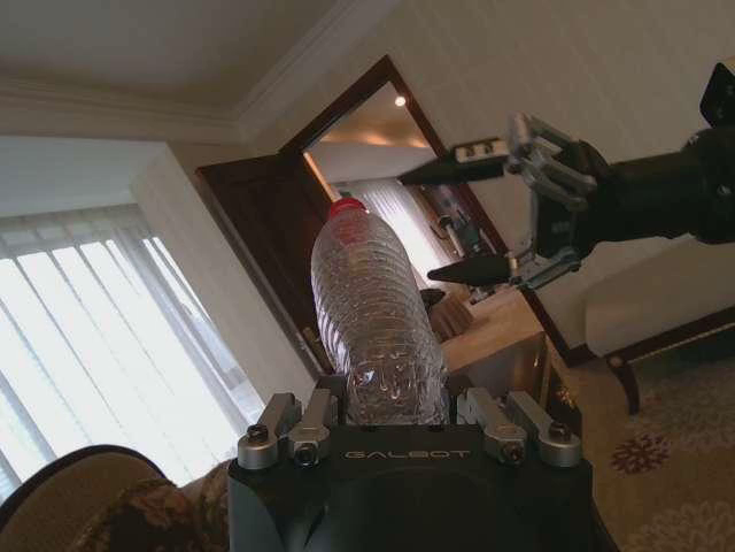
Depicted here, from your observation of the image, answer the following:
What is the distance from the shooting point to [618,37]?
1983 millimetres

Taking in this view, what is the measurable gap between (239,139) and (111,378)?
1.612 meters

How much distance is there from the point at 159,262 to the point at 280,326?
0.990 metres

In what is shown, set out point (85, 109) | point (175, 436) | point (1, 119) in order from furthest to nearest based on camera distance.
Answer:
point (175, 436) > point (85, 109) > point (1, 119)

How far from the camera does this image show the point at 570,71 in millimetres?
2069

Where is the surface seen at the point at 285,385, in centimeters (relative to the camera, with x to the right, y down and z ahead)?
(-46.1, 56.9, 245.9)

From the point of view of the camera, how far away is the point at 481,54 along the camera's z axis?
2189mm

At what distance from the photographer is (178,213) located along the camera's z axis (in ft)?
8.085

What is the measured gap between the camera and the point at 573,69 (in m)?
2.060

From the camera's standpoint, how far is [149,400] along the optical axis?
2.375 meters

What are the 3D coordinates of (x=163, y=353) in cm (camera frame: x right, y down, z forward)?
(-117.2, 41.1, 255.4)

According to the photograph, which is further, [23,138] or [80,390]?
[80,390]

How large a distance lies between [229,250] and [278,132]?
913mm

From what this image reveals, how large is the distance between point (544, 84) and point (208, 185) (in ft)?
5.731

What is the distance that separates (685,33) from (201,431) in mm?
2996

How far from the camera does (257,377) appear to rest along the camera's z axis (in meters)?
2.524

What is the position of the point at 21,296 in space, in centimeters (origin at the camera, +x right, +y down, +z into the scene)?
(-168.0, 7.2, 215.6)

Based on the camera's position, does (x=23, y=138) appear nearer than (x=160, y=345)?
Yes

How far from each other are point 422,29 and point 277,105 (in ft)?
3.260

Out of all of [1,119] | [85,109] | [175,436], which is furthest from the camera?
[175,436]

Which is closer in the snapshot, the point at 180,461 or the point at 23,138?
the point at 23,138

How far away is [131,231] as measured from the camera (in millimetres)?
2786

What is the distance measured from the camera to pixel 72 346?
2.229 m
